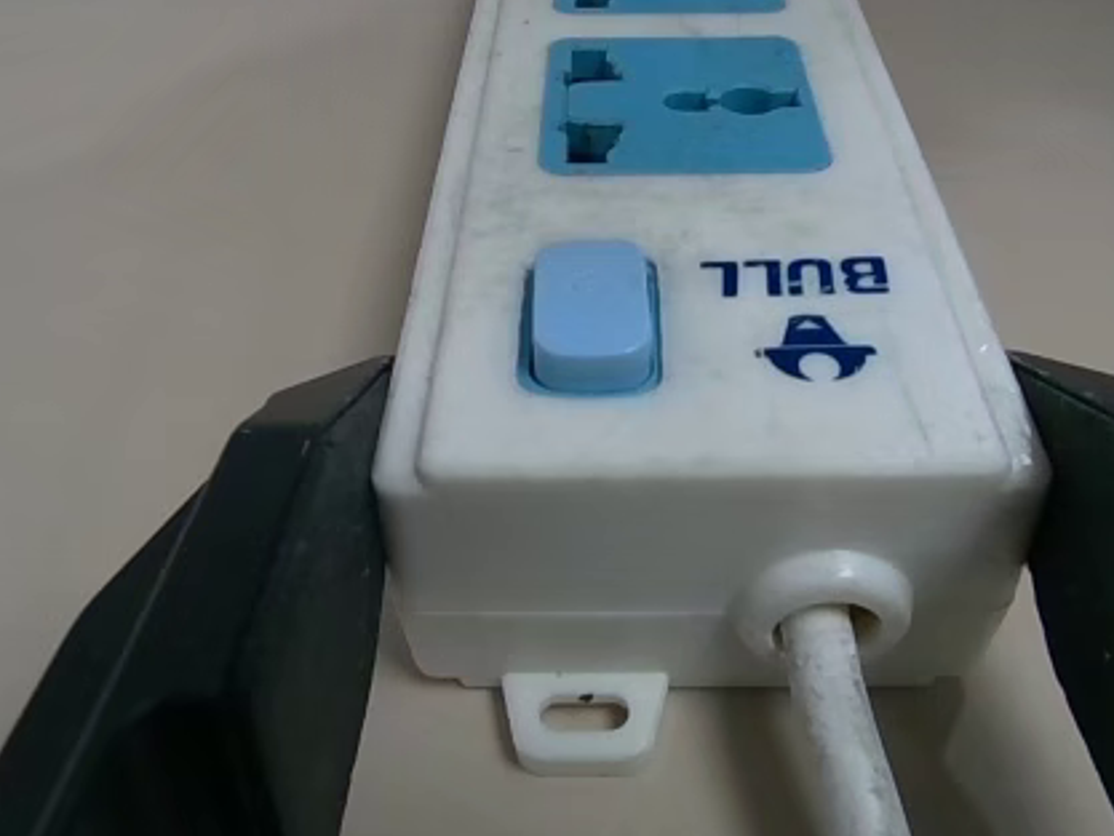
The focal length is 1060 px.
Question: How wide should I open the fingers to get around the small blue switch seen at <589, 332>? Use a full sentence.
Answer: A grasp on the small blue switch seen at <589, 332> requires a jaw opening of about 1.1cm.

